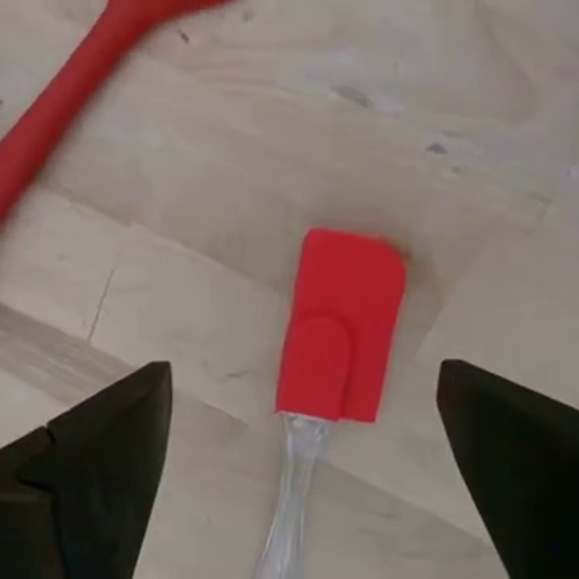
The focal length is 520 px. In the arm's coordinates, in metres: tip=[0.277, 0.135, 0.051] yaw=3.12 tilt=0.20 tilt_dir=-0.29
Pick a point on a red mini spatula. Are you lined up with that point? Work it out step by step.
Red mini spatula: at (340, 322)
Where the gripper would land: (320, 303)
Error right in the image ~ 0.006 m
Error up in the image ~ -0.006 m
Image right, in the arm's axes = (cos(yaw), sin(yaw)) = (cos(3.12), sin(3.12)) = (-1.000, 0.022)
Image up, in the arm's axes = (-sin(yaw), cos(yaw)) = (-0.022, -1.000)
Move = error right * image right + error up * image up = 0.006 * (-1.000, 0.022) + (-0.006) * (-0.022, -1.000) = (-0.006, 0.006) m
New position = tip + move = (0.277, 0.135) + (-0.006, 0.006) = (0.271, 0.141) m
Distance to move = sqrt((-0.006)**2 + 0.006**2) = 0.008 m
Lined up (within 0.02 m)? 0.008 < 0.02, so yes
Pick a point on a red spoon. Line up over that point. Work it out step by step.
Red spoon: at (42, 129)
Where the gripper would land: (320, 303)
Error right in the image ~ -0.085 m
Error up in the image ~ 0.050 m
Image right, in the arm's axes = (cos(yaw), sin(yaw)) = (cos(3.12), sin(3.12)) = (-1.000, 0.022)
Image up, in the arm's axes = (-sin(yaw), cos(yaw)) = (-0.022, -1.000)
Move = error right * image right + error up * image up = -0.085 * (-1.000, 0.022) + 0.050 * (-0.022, -1.000) = (0.084, -0.052) m
New position = tip + move = (0.277, 0.135) + (0.084, -0.052) = (0.361, 0.083) m
Distance to move = sqrt(0.084**2 + (-0.052)**2) = 0.099 m
Already lined up (within 0.02 m)? 0.099 >= 0.02, so no
